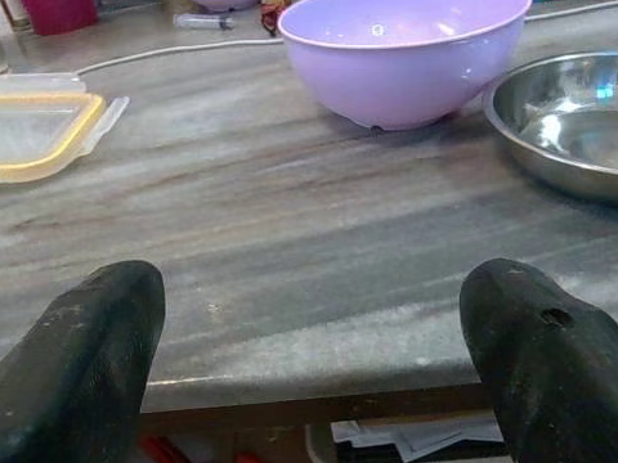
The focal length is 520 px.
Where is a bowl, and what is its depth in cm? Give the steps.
Pixel: (411, 67)
Opposite edges: (295, 71), (521, 31)
Size in pixels = √((521 − 295)² + (71 − 31)²) = 230 px
True size ≈ 11.8 cm
Depth = focal length × true size ÷ size in pixels = 520 × 11.8 ÷ 230 = 26.7 cm
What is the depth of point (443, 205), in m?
0.246
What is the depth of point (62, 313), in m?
0.074
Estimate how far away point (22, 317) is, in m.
0.228
